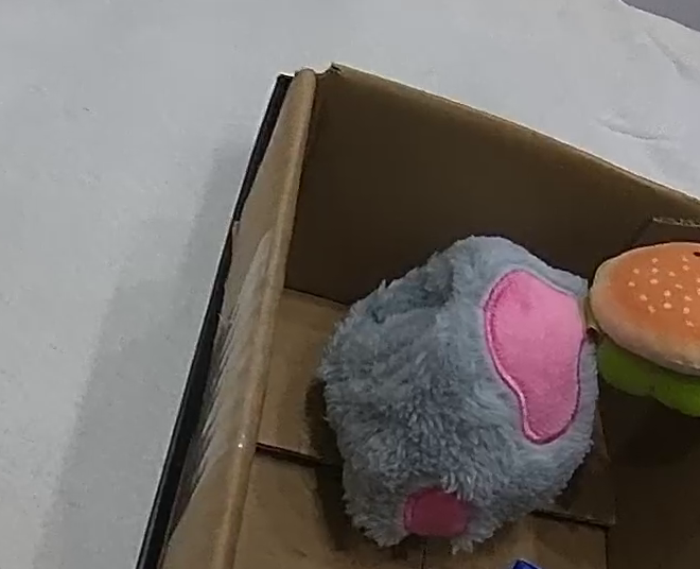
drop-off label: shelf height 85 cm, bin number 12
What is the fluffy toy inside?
A cardboard box

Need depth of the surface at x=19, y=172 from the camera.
32.2 cm

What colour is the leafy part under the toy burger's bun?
The leafy part is bright green.

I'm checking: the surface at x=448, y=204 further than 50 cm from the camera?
No

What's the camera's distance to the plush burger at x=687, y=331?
20.3 cm

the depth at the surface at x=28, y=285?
28.3 cm

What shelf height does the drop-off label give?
The label gives a shelf height of 85 cm.

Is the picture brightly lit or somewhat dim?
Somewhat dim

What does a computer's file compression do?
It makes files take up less storage space.

